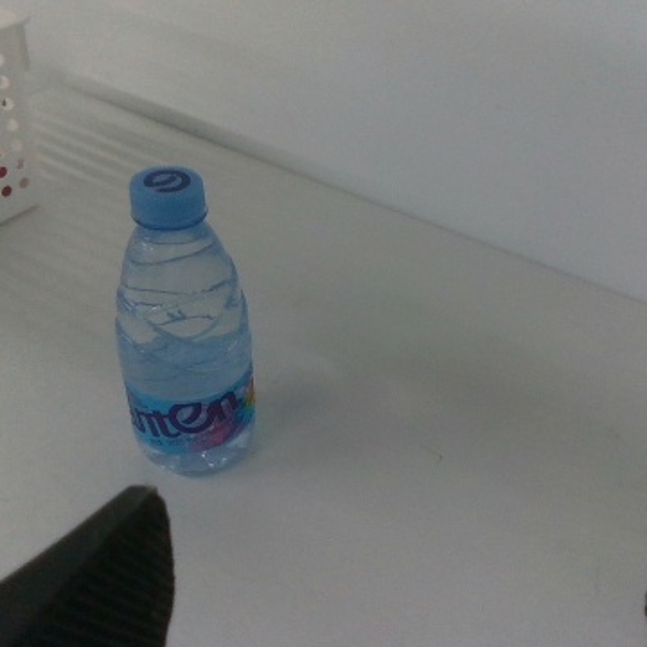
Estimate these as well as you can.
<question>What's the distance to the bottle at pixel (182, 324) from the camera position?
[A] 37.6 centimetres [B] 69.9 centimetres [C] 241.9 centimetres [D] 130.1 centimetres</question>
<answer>A</answer>
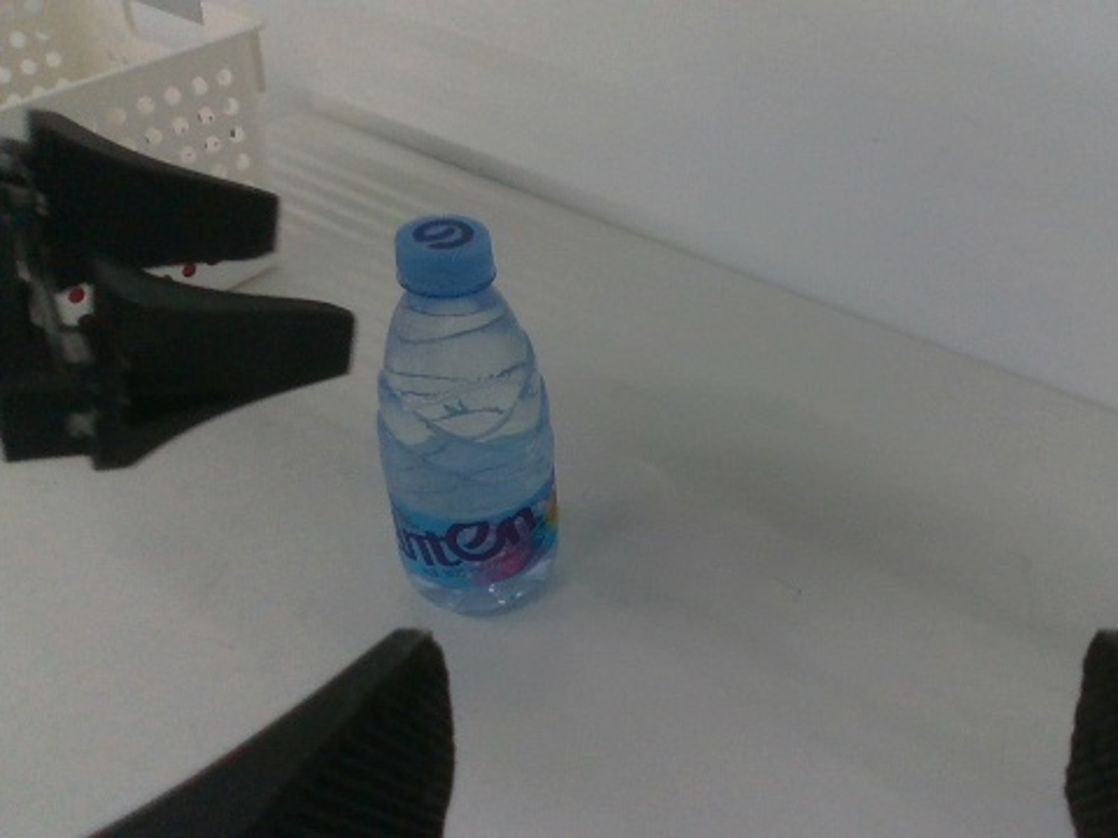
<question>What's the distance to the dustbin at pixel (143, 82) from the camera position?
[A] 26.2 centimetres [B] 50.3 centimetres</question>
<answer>B</answer>
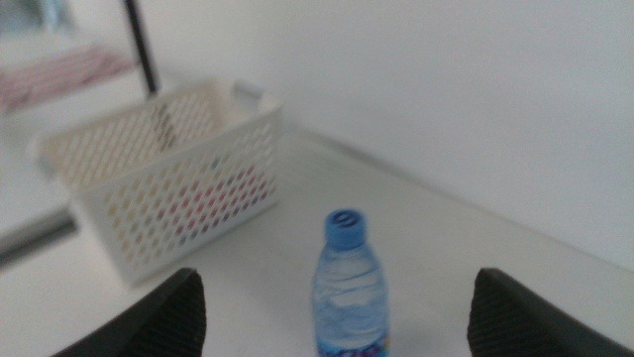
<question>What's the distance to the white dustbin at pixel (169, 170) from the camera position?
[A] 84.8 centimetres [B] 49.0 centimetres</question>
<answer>B</answer>
